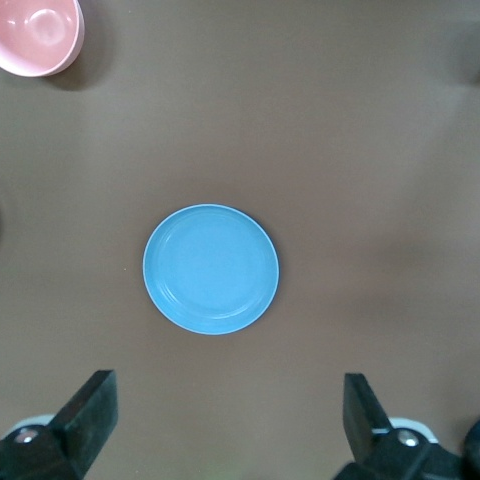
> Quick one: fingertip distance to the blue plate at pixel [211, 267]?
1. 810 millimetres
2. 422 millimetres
2. 422 millimetres
